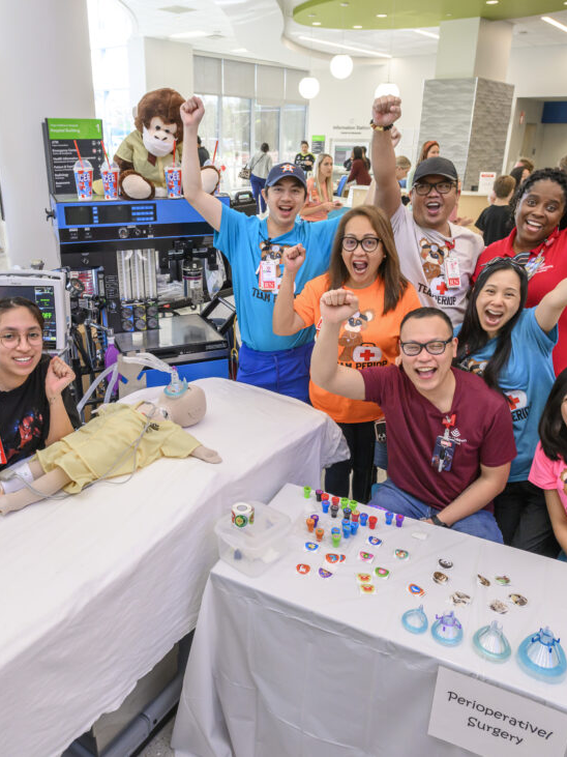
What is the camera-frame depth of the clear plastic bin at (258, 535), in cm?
157.4
